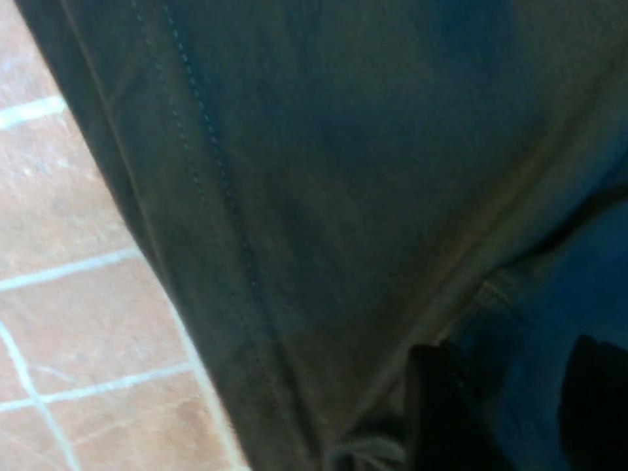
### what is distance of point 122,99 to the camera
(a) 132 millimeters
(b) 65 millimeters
a

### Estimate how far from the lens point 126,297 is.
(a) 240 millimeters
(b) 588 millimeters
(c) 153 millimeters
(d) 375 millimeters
c

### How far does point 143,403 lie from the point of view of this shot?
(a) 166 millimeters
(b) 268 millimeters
a

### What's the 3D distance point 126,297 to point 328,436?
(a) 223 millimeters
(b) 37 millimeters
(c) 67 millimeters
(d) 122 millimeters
c

